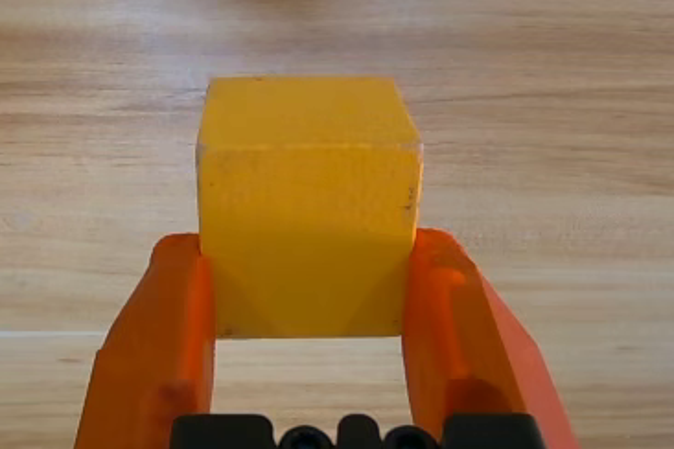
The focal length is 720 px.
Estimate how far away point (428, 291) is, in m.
0.122
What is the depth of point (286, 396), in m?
0.313
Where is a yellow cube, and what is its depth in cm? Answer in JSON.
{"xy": [306, 157], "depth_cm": 12.5}
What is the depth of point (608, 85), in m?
0.252
